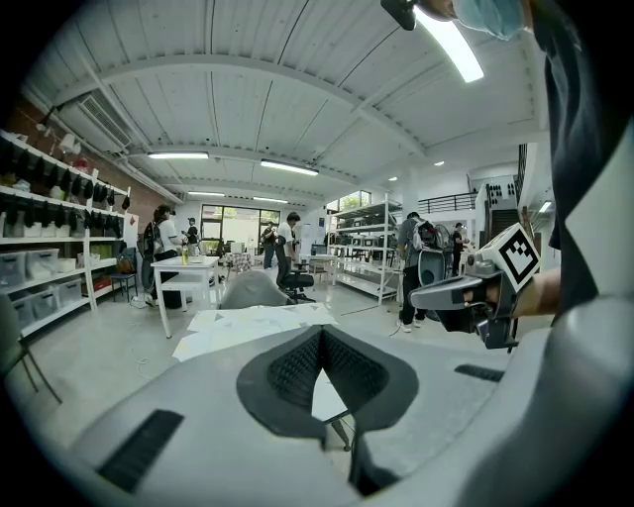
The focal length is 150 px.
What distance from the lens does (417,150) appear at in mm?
1990

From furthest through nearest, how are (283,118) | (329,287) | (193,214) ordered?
1. (193,214)
2. (329,287)
3. (283,118)

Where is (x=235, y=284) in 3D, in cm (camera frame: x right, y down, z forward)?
(-61.8, 24.9, 102.3)

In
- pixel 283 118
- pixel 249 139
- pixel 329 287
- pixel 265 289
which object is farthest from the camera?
pixel 329 287

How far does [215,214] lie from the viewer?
4485 mm

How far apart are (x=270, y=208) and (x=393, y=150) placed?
406.2 centimetres

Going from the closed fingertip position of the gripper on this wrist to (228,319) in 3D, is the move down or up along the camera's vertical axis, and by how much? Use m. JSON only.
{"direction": "down", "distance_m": 0.270}

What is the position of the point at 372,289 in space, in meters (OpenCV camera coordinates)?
(1.095, 0.760, 2.827)

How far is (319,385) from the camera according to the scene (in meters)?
0.325

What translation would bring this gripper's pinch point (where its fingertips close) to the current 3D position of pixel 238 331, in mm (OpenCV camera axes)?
(-339, 279, 427)

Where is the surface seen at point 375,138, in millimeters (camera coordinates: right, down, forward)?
(1027, -2014, 2176)

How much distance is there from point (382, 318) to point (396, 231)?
1.651 meters

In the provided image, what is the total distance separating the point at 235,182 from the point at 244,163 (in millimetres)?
1240

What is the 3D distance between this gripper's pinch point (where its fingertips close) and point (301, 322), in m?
0.640

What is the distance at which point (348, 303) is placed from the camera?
8.487 feet

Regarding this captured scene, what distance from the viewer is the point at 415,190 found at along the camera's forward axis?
2.526 metres

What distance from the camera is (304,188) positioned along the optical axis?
15.722 feet

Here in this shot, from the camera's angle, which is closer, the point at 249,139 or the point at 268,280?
the point at 268,280

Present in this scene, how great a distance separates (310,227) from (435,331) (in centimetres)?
411.6

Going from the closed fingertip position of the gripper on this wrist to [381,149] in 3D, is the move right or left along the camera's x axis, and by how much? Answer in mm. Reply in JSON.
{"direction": "right", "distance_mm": 1245}

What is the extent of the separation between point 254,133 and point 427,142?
308.4cm

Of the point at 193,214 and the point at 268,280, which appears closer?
the point at 268,280

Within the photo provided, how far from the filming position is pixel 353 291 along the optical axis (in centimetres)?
324.8

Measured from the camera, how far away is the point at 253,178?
404.7cm

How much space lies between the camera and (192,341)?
401 mm

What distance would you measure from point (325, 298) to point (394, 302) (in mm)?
1345

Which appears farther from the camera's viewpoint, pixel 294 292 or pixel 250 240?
pixel 250 240
